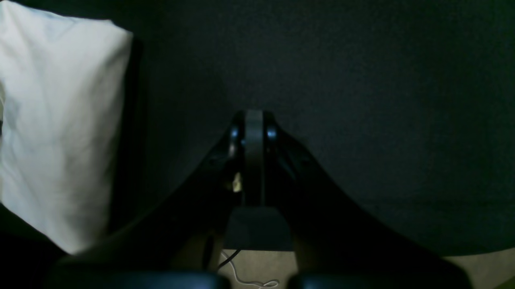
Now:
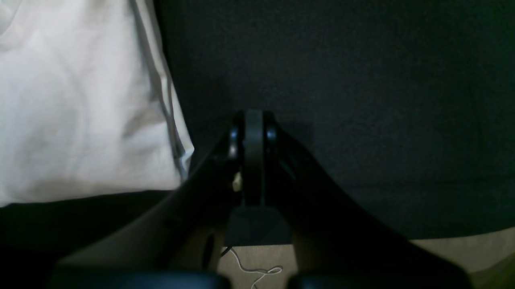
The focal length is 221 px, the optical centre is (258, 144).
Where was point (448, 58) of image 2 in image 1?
[466, 91]
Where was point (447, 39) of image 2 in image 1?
[466, 74]
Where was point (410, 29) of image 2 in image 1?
[433, 63]
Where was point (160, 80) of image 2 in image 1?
moved
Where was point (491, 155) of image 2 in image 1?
[502, 180]
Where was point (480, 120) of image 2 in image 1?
[492, 148]
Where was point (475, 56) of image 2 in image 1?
[490, 91]
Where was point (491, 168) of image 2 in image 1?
[501, 193]
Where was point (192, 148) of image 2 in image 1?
hidden
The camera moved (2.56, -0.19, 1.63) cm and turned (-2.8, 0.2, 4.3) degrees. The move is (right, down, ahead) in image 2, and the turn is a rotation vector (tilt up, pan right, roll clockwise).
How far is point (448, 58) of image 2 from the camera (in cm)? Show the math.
In image 1: (466, 91)
Lens distortion: small
With the camera's turn undone = (466, 91) rotated by (2.8, -0.2, -4.3) degrees = (463, 64)
Shift in x = 463 - 448 = 15 px
Pixels from centre = 463 - 258 = 205 px
Depth = (focal length * move right - pixels from centre * move ahead) / shift = (221 * 2.56 - 205 * 1.63) / 15 = (565.76 - 334.15) / 15 = 231.61 / 15 = 15.4 cm
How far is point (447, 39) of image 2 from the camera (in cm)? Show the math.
In image 1: (466, 74)
Lens distortion: small
With the camera's turn undone = (466, 74) rotated by (2.8, -0.2, -4.3) degrees = (462, 46)
Shift in x = 462 - 447 = 15 px
Pixels from centre = 462 - 258 = 204 px
Depth = (focal length * move right - pixels from centre * move ahead) / shift = (221 * 2.56 - 204 * 1.63) / 15 = (565.76 - 332.52) / 15 = 233.24 / 15 = 15.5 cm
